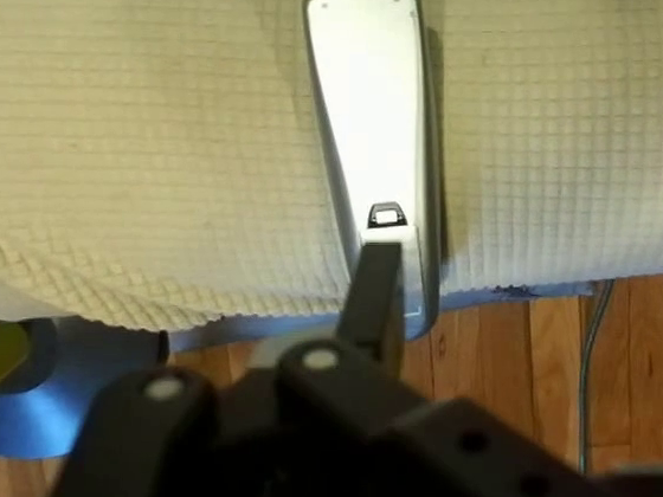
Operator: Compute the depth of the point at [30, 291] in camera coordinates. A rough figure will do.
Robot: 42 cm
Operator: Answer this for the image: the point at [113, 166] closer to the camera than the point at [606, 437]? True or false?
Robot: True
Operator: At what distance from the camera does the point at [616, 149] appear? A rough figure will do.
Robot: 37 cm
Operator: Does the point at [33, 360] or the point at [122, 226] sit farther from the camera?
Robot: The point at [33, 360]
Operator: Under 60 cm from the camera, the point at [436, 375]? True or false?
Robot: False
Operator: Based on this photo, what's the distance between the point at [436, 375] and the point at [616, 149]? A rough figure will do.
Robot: 75 cm
